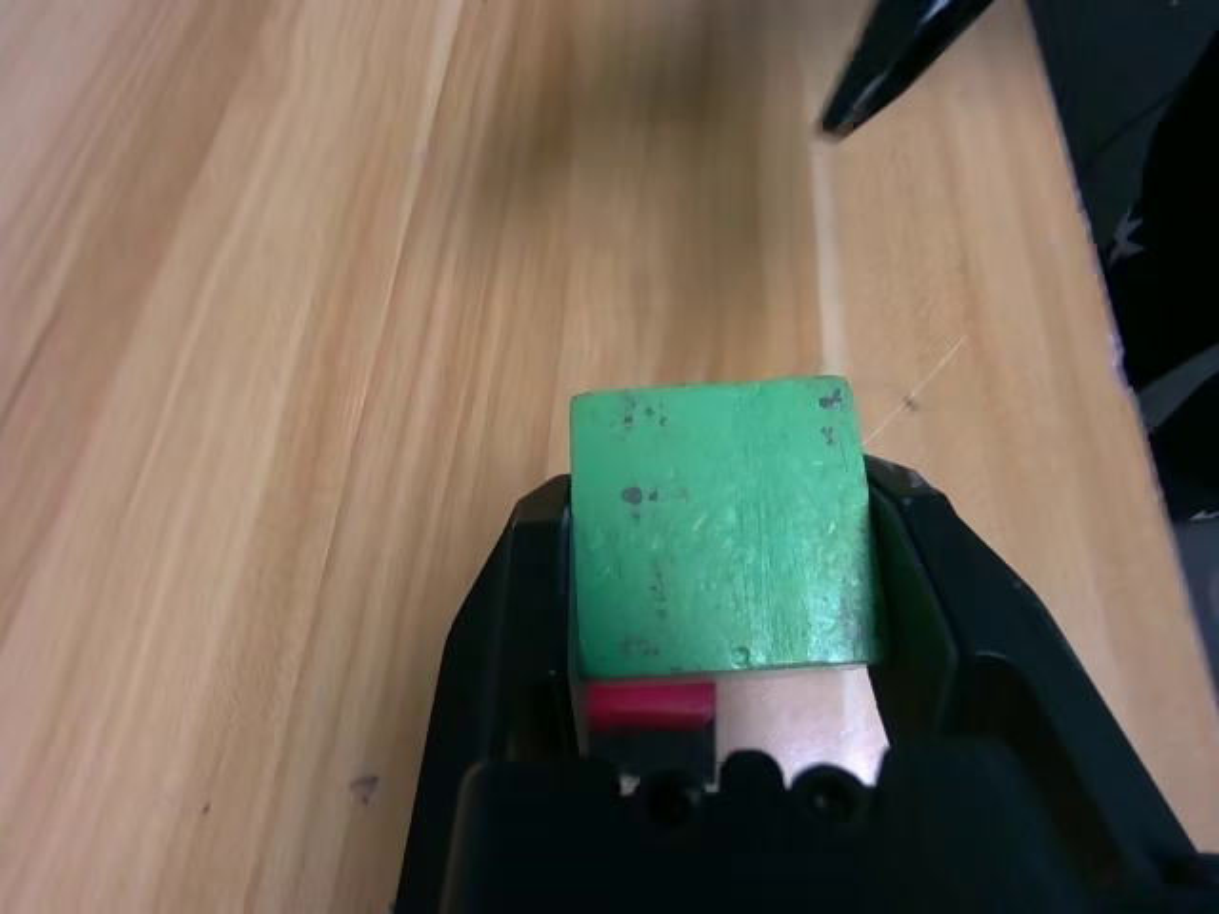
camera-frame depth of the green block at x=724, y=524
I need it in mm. 101 millimetres
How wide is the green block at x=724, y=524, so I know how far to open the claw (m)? 0.040 metres
